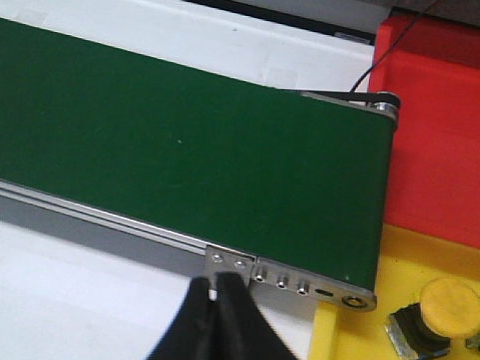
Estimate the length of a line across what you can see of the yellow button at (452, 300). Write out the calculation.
True size ≈ 3.6 cm
Endpoints: (452, 278), (452, 337)
Apparent size = 337 - 278 = 59 px
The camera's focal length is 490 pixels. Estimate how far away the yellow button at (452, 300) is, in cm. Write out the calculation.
Distance from the camera = focal length × true size / apparent size = 490 × 3.6 / 59 = 29.9 cm
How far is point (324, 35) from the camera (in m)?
0.543
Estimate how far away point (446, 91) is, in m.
0.503
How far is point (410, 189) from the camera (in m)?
0.436
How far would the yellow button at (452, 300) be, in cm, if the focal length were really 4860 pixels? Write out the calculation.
Distance from the camera = focal length × true size / apparent size = 4860 × 3.6 / 59 = 296.5 cm
